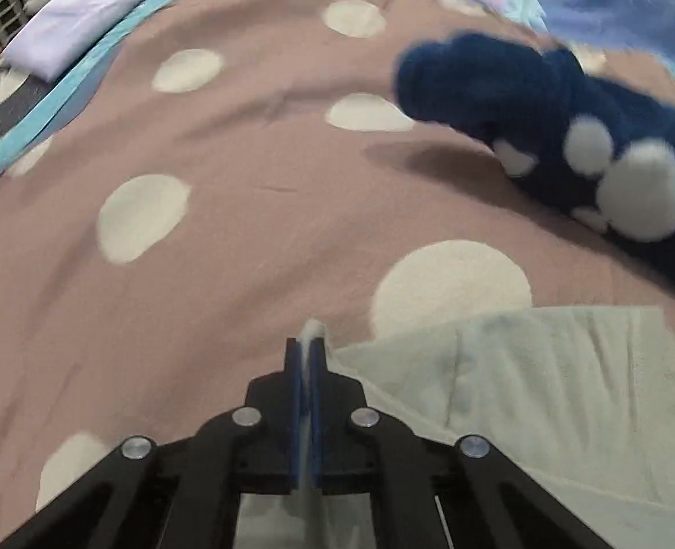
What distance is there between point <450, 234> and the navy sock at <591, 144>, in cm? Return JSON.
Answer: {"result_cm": 9.0}
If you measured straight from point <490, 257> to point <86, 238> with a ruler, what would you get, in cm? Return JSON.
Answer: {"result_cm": 24.3}
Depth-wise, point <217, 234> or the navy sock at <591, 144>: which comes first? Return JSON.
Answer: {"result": "navy sock at <591, 144>"}
